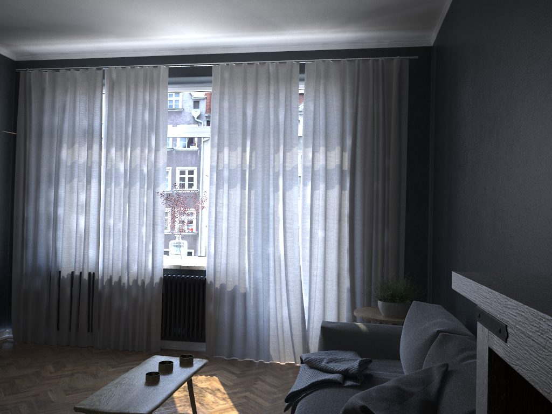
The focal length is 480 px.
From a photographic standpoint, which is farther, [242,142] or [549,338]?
[242,142]

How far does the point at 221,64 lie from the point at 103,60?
1361 millimetres

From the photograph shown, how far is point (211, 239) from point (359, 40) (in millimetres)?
2327

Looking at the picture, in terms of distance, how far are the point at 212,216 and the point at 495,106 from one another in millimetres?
2795

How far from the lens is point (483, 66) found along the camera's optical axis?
2.63 m

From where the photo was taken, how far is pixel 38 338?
4.80 m

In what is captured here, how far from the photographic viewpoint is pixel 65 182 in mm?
4814

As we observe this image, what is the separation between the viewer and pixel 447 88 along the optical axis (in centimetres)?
367

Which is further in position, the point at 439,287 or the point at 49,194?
the point at 49,194

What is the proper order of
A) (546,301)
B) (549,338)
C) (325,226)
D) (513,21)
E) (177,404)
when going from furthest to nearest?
(325,226), (177,404), (513,21), (546,301), (549,338)

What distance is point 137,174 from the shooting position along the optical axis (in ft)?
15.4

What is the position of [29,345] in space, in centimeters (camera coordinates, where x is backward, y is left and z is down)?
(-477, 245, 130)

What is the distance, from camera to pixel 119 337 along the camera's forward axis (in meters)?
4.63

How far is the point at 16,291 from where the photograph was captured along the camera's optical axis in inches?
191

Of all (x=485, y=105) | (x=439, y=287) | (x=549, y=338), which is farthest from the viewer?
(x=439, y=287)

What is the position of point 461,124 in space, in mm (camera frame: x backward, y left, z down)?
(-3158, -1223, -594)

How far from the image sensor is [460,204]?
3128 millimetres

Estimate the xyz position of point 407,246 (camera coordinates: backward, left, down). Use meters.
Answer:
(-4.42, -1.22, 0.30)

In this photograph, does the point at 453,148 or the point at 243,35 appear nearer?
the point at 453,148

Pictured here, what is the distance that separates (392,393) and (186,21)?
358 cm

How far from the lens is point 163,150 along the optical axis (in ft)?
15.2

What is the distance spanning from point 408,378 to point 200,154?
3664 millimetres

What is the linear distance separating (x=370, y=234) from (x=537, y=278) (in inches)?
131
